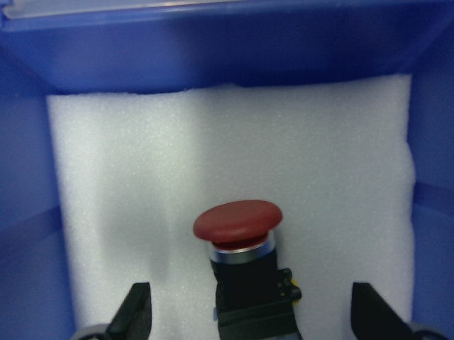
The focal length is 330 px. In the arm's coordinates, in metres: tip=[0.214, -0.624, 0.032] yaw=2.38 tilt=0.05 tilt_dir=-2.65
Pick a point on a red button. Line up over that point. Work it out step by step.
Red button: at (235, 222)
Spot straight below the gripper: (254, 289)
Gap right in the image ≈ -0.009 m
Gap up in the image ≈ 0.038 m
Image right, in the arm's axes = (cos(yaw), sin(yaw)) = (cos(2.38), sin(2.38)) = (-0.724, 0.690)
Image up, in the arm's axes = (-sin(yaw), cos(yaw)) = (-0.690, -0.724)
Move = gap right × image right + gap up × image up = -0.009 × (-0.724, 0.690) + 0.038 × (-0.690, -0.724) = (-0.020, -0.034) m
New position = tip + move = (0.214, -0.624) + (-0.020, -0.034) = (0.194, -0.658) m
Distance to move = √((-0.020)² + (-0.034)²) = 0.039 m
Lined up already (within 0.02 m)? 0.039 ≥ 0.02, so no
